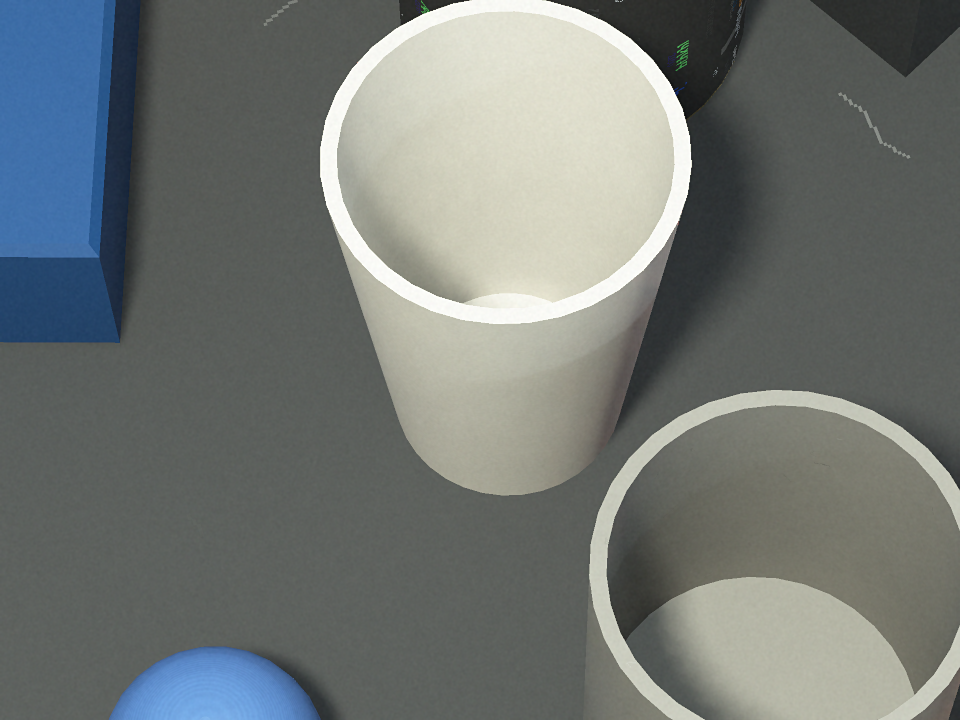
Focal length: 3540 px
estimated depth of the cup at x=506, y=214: 70.4 cm
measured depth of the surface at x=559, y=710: 69.4 cm
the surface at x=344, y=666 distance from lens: 69.9 cm
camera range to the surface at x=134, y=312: 73.3 cm
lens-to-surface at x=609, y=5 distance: 68.7 cm
